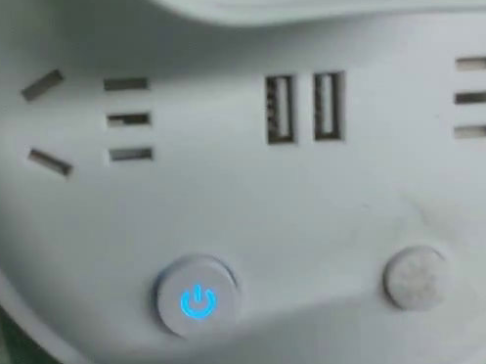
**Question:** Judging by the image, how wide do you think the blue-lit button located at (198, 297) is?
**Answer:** Close to 0.015 m.

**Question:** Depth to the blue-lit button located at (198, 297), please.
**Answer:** It's 0.163 m away.

